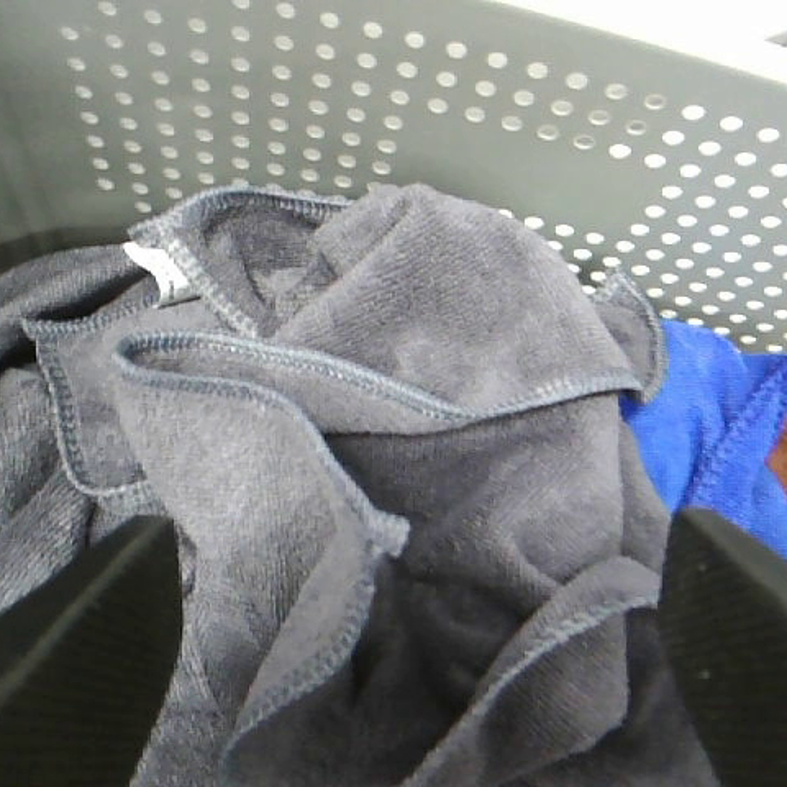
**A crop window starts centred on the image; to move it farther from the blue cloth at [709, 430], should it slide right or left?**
Left.

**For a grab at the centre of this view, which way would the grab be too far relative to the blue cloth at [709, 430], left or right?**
Left.

